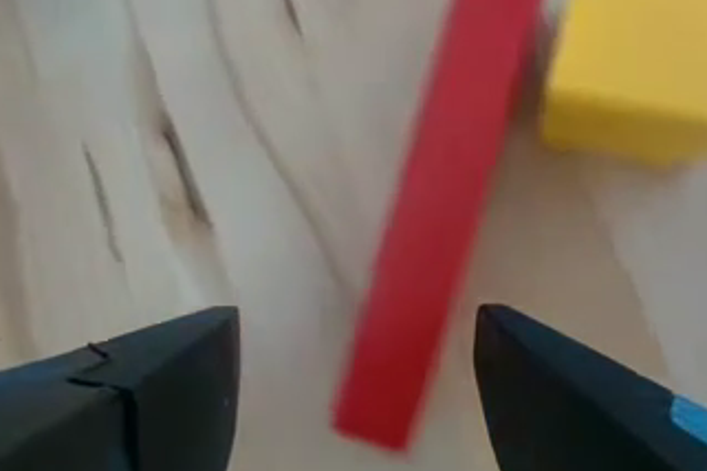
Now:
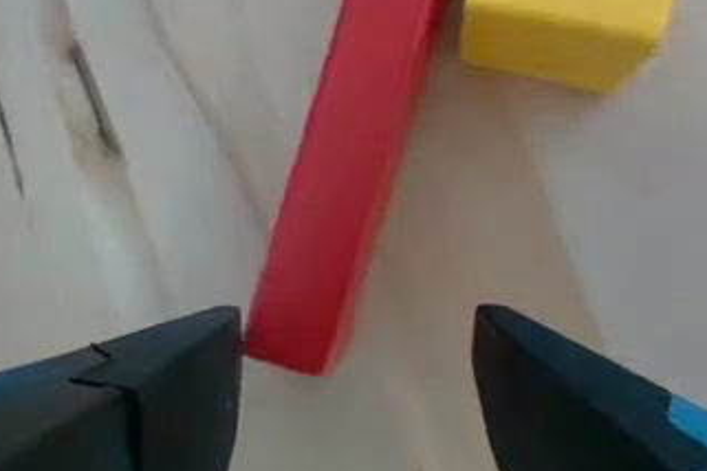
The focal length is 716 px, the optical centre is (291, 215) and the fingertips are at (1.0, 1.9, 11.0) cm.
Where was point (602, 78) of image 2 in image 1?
[680, 153]
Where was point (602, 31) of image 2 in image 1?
[679, 115]
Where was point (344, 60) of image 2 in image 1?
[432, 147]
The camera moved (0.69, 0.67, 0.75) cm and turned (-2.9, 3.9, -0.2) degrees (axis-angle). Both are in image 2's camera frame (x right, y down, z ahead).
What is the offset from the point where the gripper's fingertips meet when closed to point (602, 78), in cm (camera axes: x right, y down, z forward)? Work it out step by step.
Match in image 1: (680, 153)
Lens distortion: small
Corrected for the turn = (680, 153) rotated by (2.9, -3.9, 0.2) degrees = (621, 120)
Parallax in y = 120 - 78 = 42 px
Pixels from centre = 120 - 215 = -95 px
Depth = (focal length × move down - pixels from centre × move ahead) / parallax = (716 × 0.67 - (-95) × 0.75) / 42 = (479.72 - (-71.25)) / 42 = 550.97 / 42 = 13.1 cm
Right of the camera = (x - centre x) × depth / focal length = (602 - 291) × 13.1 / 716 = 5.7 cm
Down from the camera = (y - centre y) × depth / focal length = (78 - 215) × 13.1 / 716 = -2.5 cm
From the fingertips = (right, down, depth) - fingertips = (5.7, -2.5, 13.1) - (1.0, 1.9, 11.0) = (4.7, -4.4, 2.1) cm
Would closing now pinch that exact spot? no
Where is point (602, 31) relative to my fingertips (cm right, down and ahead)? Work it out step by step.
Match in image 1: (679, 115)
Lens distortion: small
Corrected for the turn = (679, 115) rotated by (2.9, -3.9, 0.2) degrees = (621, 83)
Parallax in y = 83 - 31 = 52 px
Pixels from centre = 83 - 215 = -132 px
Depth = (focal length × move down - pixels from centre × move ahead) / parallax = (716 × 0.67 - (-132) × 0.75) / 52 = (479.72 - (-99)) / 52 = 578.72 / 52 = 11.1 cm
Right of the camera = (x - centre x) × depth / focal length = (602 - 291) × 11.1 / 716 = 4.8 cm
Down from the camera = (y - centre y) × depth / focal length = (31 - 215) × 11.1 / 716 = -2.9 cm
From the fingertips = (right, down, depth) - fingertips = (4.8, -2.9, 11.1) - (1.0, 1.9, 11.0) = (3.8, -4.8, 0.1) cm
Would closing now pinch that exact spot? no
